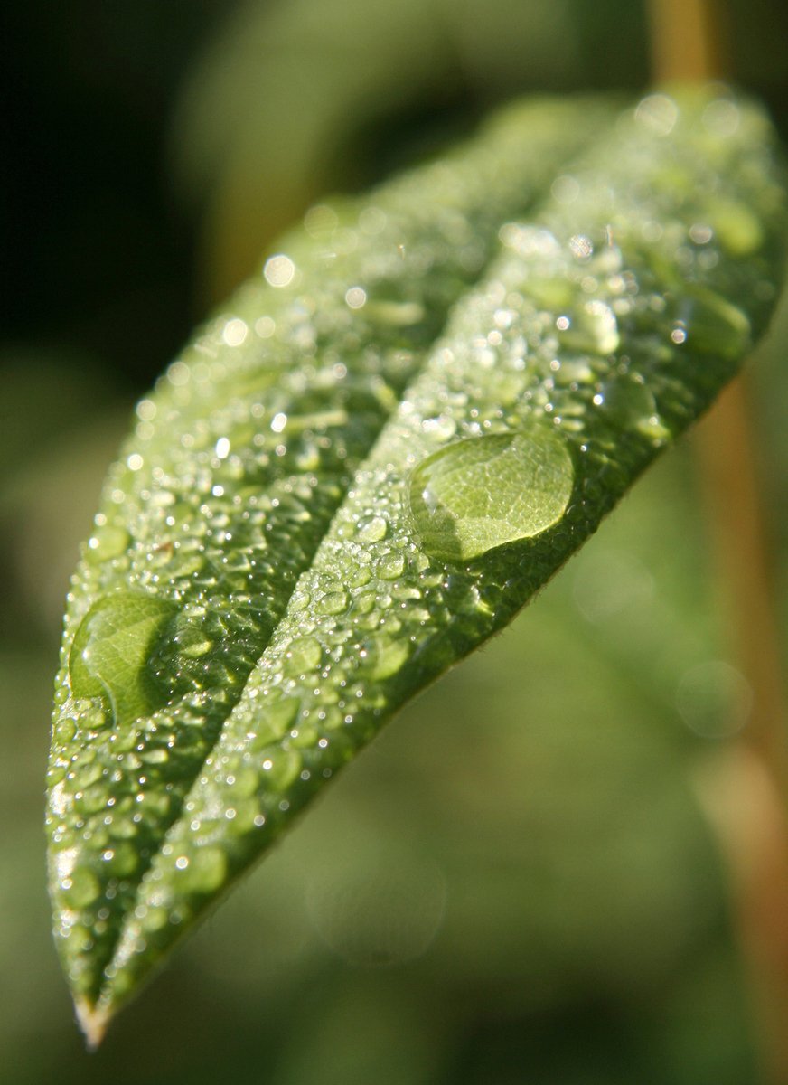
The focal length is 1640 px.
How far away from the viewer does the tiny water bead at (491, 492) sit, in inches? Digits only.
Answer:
2.2
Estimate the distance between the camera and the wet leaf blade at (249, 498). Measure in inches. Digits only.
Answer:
2.3
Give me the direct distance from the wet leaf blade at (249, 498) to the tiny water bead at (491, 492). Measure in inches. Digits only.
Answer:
0.3
